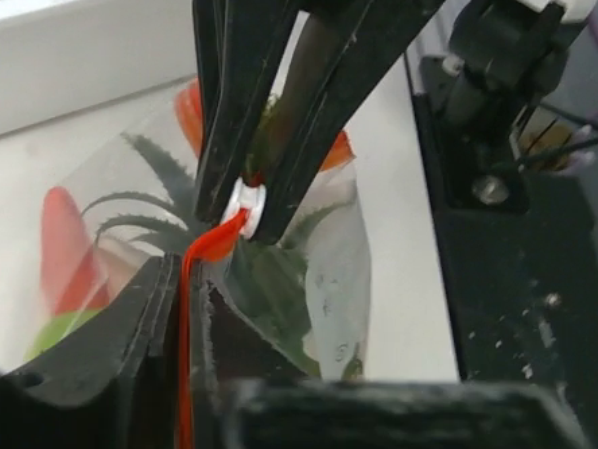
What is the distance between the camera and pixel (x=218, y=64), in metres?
0.167 m

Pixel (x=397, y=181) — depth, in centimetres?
54.0 cm

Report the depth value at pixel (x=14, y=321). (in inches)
15.6 in

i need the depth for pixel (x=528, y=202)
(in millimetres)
544 mm

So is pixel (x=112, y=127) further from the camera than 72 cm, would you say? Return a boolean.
false

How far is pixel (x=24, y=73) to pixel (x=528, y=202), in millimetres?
439 mm

